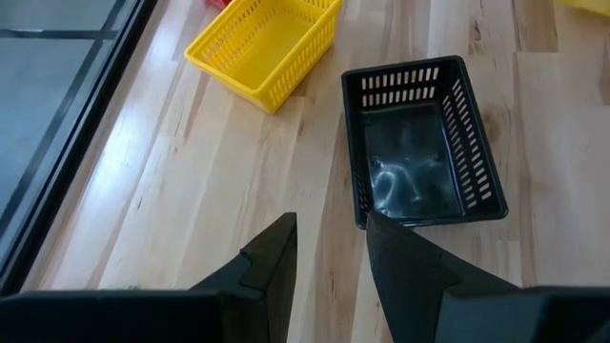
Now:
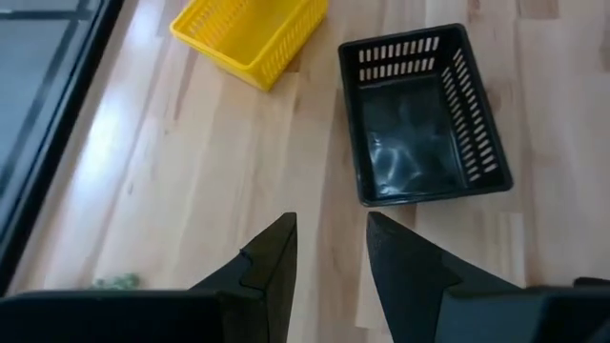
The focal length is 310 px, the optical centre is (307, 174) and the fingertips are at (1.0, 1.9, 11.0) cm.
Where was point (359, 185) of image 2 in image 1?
[357, 206]
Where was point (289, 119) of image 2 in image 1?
[293, 141]
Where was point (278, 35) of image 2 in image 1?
[286, 62]
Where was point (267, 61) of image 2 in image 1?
[274, 86]
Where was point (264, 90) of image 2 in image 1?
[270, 113]
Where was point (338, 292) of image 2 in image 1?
[334, 311]
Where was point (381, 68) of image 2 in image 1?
[383, 95]
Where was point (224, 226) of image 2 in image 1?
[226, 241]
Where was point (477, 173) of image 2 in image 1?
[475, 200]
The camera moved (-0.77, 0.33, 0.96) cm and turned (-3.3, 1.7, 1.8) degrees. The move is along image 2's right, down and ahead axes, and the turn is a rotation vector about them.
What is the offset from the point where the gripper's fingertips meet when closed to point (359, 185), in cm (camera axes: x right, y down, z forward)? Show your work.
In image 1: (357, 206)
Lens distortion: small
Without the rotation = (357, 206) rotated by (3.3, -1.7, -1.8) degrees = (348, 187)
Parallax in x = 348 - 359 = -11 px
Pixels from centre = 348 - 307 = 41 px
Depth = (focal length × move right - pixels from centre × move ahead) / parallax = (310 × (-0.77) - 41 × 0.96) / (-11) = (-238.7 - 39.36) / (-11) = -278.06 / (-11) = 25.3 cm
Right of the camera = (x - centre x) × depth / focal length = (359 - 307) × 25.3 / 310 = 4.2 cm
Down from the camera = (y - centre y) × depth / focal length = (185 - 174) × 25.3 / 310 = 0.9 cm
Offset = (right, down, depth) - fingertips = (4.2, 0.9, 25.3) - (1.0, 1.9, 11.0) = (3.2, -1.0, 14.3) cm
Between the fingers? no
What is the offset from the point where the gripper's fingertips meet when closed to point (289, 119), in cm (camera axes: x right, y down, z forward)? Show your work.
In image 1: (293, 141)
Lens distortion: small
Without the rotation = (293, 141) rotated by (3.3, -1.7, -1.8) degrees = (282, 123)
Parallax in x = 282 - 289 = -7 px, too small to triangulate
Depth ≈ 33.7 cm
Right of the camera = (x - centre x) × depth / focal length = (289 - 307) × 33.7 / 310 = -2.0 cm
Down from the camera = (y - centre y) × depth / focal length = (119 - 174) × 33.7 / 310 = -6.0 cm
Offset = (right, down, depth) - fingertips = (-2.0, -6.0, 33.7) - (1.0, 1.9, 11.0) = (-3.0, -7.9, 22.7) cm
Between the fingers? no
